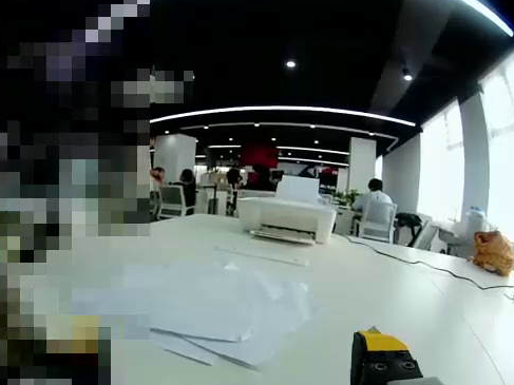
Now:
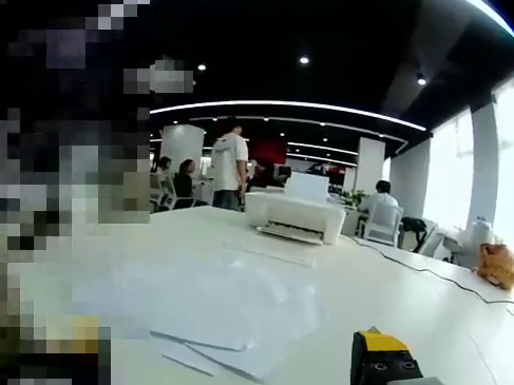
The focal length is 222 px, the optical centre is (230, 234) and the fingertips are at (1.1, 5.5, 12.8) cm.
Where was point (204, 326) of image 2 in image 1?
[202, 322]
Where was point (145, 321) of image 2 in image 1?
[145, 320]
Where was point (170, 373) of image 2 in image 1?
[169, 366]
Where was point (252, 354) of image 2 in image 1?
[248, 345]
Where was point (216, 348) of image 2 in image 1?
[213, 340]
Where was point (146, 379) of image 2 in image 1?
[148, 370]
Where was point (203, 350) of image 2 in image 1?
[201, 343]
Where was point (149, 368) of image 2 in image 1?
[150, 361]
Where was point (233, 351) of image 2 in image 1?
[229, 342]
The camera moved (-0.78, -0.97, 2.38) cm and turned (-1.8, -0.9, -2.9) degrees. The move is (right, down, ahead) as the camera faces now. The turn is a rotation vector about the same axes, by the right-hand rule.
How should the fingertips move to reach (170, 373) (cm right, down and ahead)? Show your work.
Match in image 1: (169, 366)
Lens distortion: too large to triangulate
Depth ≈ 20.6 cm
Right of the camera ≈ -6.7 cm
Down from the camera ≈ 15.6 cm
From the fingertips = (right, down, depth) − fingertips = (-6.7, 15.6, 20.6) − (1.1, 5.5, 12.8) = (-7.8, 10.1, 7.8) cm
Between the fingers? no
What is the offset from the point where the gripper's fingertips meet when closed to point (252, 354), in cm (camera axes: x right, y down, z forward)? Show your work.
Match in image 1: (248, 345)
Lens distortion: too large to triangulate
Depth ≈ 25.3 cm
Right of the camera ≈ 2.9 cm
Down from the camera ≈ 15.5 cm
From the fingertips = (right, down, depth) − fingertips = (2.9, 15.5, 25.3) − (1.1, 5.5, 12.8) = (1.8, 10.0, 12.5) cm
Between the fingers? no
